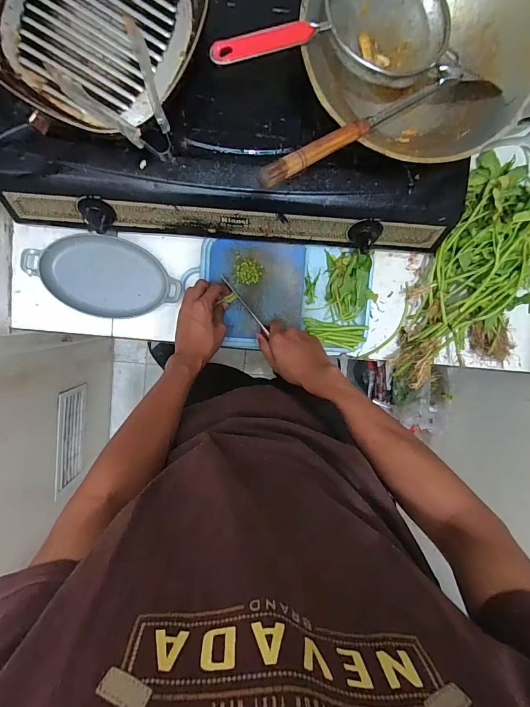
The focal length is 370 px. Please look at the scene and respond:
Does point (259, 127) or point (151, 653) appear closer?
point (151, 653)

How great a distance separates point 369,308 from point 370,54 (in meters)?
0.369

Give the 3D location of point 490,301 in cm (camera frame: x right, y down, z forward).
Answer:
(40.3, -9.3, 65.6)

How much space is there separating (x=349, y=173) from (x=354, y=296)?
0.202 m

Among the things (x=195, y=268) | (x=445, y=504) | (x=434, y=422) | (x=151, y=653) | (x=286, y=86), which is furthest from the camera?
(x=434, y=422)

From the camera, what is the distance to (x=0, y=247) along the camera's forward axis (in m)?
0.607

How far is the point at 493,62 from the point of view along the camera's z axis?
49.8 cm

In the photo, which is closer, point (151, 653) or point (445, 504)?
point (151, 653)

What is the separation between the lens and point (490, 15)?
47.8 cm

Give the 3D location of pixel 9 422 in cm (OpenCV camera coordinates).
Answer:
(-59.3, 16.1, 85.4)

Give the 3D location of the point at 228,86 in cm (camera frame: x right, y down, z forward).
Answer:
(-5.1, -37.7, 51.8)

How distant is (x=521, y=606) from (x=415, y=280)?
1.775 ft

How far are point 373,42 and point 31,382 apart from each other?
967 millimetres

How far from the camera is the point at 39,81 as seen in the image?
47.2 centimetres

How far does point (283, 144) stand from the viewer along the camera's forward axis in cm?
53.2

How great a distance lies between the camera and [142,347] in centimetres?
148.3

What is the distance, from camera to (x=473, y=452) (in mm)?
1009

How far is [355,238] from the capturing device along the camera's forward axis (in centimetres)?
60.0

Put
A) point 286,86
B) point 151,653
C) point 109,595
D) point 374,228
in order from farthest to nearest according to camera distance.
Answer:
point 374,228 > point 286,86 > point 109,595 > point 151,653

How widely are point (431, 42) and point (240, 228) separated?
0.356 meters

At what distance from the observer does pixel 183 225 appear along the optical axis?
0.588 meters

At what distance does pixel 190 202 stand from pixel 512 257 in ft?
1.768

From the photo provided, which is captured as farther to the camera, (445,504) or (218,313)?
(218,313)
